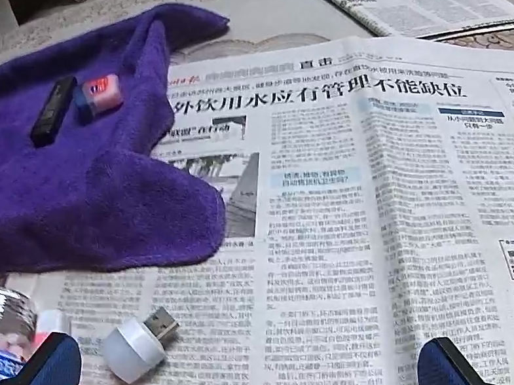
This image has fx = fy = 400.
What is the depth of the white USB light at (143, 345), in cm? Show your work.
Real span ≈ 2.4 cm
Edges: (122, 321), (160, 365)
Apparent span = √((160 − 122)² + (365 − 321)²) = 58 px
Distance from the camera = focal length × real span / apparent span = 400 × 2.4 / 58 = 16.6 cm
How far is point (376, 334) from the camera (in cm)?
15.8
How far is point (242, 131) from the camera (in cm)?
24.5
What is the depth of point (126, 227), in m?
0.190
